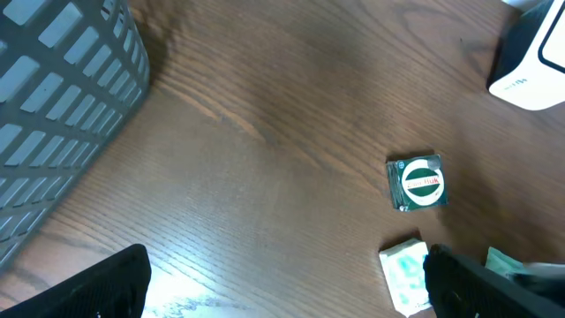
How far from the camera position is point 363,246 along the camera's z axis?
1.162ft

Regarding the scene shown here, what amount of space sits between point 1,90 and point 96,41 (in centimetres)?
6.3

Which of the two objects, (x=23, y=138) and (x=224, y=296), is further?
(x=224, y=296)

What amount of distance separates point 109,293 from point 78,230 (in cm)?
29.4

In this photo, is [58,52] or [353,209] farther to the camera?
[353,209]

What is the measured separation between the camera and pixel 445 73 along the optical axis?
39.8 centimetres

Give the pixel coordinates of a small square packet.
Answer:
[418, 183]

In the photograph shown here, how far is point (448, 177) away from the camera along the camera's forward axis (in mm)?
382

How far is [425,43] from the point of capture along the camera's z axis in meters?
0.399

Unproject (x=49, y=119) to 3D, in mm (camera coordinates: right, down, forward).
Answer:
(-152, -26, 183)

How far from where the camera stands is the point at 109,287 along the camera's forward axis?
0.254 ft

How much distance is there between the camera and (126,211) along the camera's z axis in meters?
0.319

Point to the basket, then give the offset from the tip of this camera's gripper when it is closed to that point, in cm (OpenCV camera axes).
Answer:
(62, 97), offset (-14.1, -7.4, 8.6)

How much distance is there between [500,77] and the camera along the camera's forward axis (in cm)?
38.1

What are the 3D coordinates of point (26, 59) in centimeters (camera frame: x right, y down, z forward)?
(-12.8, -5.0, 14.0)

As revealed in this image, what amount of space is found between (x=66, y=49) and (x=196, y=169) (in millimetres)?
190

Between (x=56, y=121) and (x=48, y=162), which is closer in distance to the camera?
(x=56, y=121)

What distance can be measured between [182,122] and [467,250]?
399 millimetres

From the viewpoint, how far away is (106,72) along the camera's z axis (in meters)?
0.210
